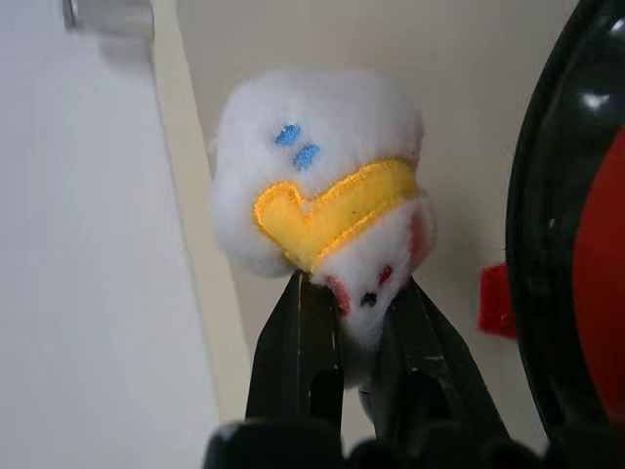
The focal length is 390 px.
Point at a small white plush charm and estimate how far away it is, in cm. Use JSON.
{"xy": [317, 194], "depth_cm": 7.0}
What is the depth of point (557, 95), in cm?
9.2
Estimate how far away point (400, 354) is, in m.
0.06
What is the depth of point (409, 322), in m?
0.07
